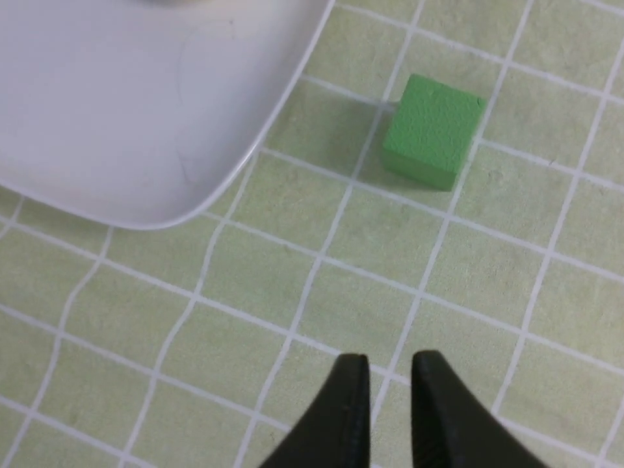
Point (234, 294) is how far from the camera? -> 11.1 inches
Which is farther from the spot the photo was taken from, point (441, 120) or point (378, 116)? -> point (378, 116)
I need to know: is point (418, 338) over 20 inches from the camera? Yes or no? -> no
Find the distance between point (545, 266) and the camera. -> 10.4 inches
How far does point (322, 327) lie from the point of view of this shot? -> 10.7 inches
